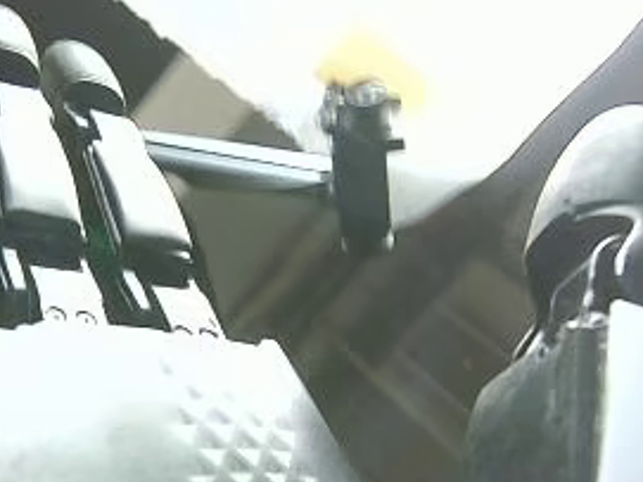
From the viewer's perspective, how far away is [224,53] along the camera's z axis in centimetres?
55.9

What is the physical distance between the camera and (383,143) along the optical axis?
0.412 metres

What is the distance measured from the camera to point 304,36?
1.896ft

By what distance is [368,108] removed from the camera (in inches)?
15.86

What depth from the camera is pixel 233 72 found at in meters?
0.570

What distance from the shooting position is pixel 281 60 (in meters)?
0.580

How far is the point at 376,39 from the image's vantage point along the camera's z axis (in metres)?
0.417
